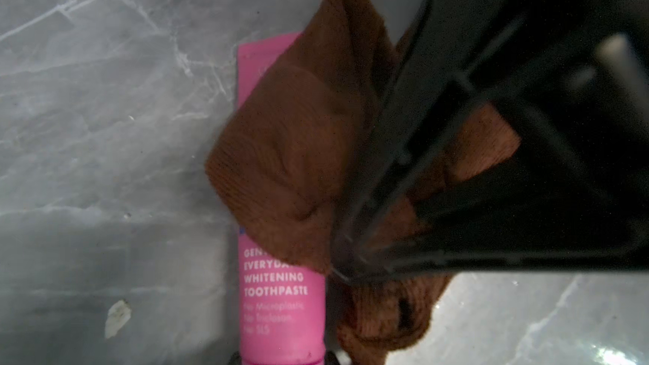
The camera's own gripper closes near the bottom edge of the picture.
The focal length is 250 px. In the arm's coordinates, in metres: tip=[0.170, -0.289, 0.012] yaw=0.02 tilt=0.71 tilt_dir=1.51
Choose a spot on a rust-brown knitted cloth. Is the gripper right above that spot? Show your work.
Rust-brown knitted cloth: pixel (290, 158)
Where the gripper would land: (290, 363)
Offset right in the image ≈ -0.002 m
Offset up in the image ≈ 0.065 m
Image right, in the arm's axes = (cos(yaw), sin(yaw)) = (cos(0.02), sin(0.02)) = (1.000, 0.020)
Image up, in the arm's axes = (-sin(yaw), cos(yaw)) = (-0.020, 1.000)
Move = offset right × image right + offset up × image up = -0.002 × (1.000, 0.020) + 0.065 × (-0.020, 1.000) = (-0.003, 0.065) m
Goal = tip + move = (0.170, -0.289) + (-0.003, 0.065) = (0.167, -0.224) m
Distance to move = √((-0.003)² + 0.065²) = 0.065 m
Lined up (within 0.02 m)? 0.065 ≥ 0.02, so no
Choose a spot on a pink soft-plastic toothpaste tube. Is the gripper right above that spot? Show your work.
Pink soft-plastic toothpaste tube: pixel (277, 315)
Where the gripper would land: (290, 363)
Offset right in the image ≈ -0.006 m
Offset up in the image ≈ 0.018 m
Image right, in the arm's axes = (cos(yaw), sin(yaw)) = (cos(0.02), sin(0.02)) = (1.000, 0.020)
Image up, in the arm's axes = (-sin(yaw), cos(yaw)) = (-0.020, 1.000)
Move = offset right × image right + offset up × image up = -0.006 × (1.000, 0.020) + 0.018 × (-0.020, 1.000) = (-0.006, 0.018) m
Goal = tip + move = (0.170, -0.289) + (-0.006, 0.018) = (0.164, -0.271) m
Distance to move = √((-0.006)² + 0.018²) = 0.019 m
Lined up (within 0.02 m)? 0.019 < 0.02, so yes
